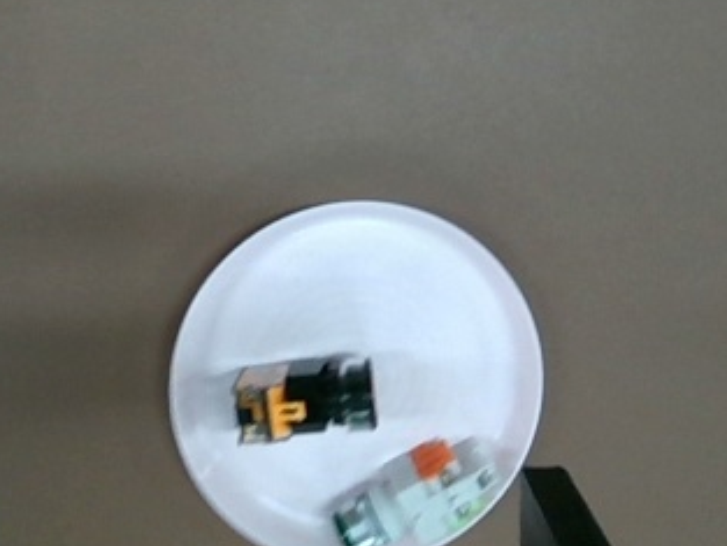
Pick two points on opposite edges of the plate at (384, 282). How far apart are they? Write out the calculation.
True size ≈ 18.6 cm
Edge pixels: (170, 385), (540, 385)
Size in pixels = 540 - 170 = 370 px
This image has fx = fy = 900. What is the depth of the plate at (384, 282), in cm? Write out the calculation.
Depth = focal length · true size / size in pixels = 900 · 18.6 / 370 = 45.2 cm
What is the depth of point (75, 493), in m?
0.455
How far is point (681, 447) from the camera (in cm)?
47.3
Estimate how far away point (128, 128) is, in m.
0.447
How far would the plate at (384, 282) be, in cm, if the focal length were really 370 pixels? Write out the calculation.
Depth = focal length · true size / size in pixels = 370 · 18.6 / 370 = 18.6 cm
